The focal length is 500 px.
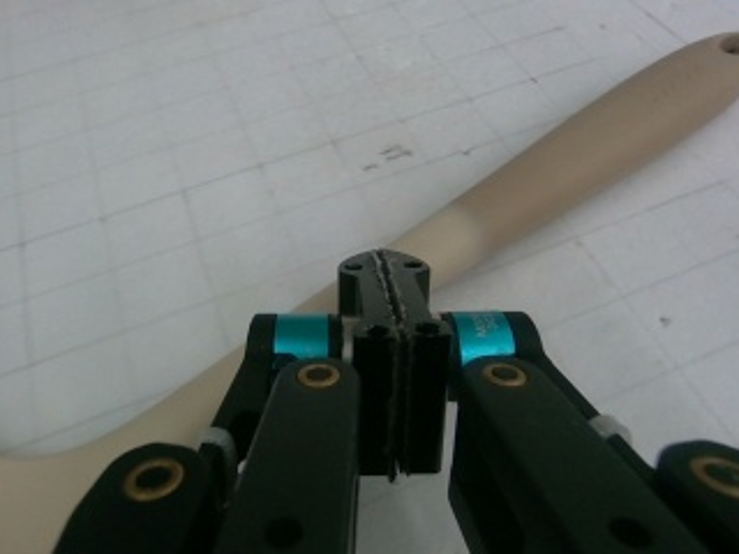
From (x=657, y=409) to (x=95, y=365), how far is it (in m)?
0.124

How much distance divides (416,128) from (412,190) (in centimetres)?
2.4

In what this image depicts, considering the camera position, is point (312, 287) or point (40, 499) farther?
point (312, 287)

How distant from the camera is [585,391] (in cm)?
11.1

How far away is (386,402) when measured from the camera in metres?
0.078

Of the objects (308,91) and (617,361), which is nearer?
(617,361)

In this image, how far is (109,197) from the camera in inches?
5.42

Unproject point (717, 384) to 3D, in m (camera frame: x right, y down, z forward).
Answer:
(0.073, 0.023, 0.111)

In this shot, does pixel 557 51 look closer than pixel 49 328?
No

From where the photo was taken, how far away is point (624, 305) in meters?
0.121

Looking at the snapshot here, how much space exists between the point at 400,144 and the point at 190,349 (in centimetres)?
8.2

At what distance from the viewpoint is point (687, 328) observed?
11.8 cm

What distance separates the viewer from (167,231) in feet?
0.431

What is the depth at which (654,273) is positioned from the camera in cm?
12.5

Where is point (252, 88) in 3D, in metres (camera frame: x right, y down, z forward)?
(-0.038, -0.061, 0.160)

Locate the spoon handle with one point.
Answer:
[578,139]

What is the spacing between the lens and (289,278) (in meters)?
0.124

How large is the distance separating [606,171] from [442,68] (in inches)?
2.45
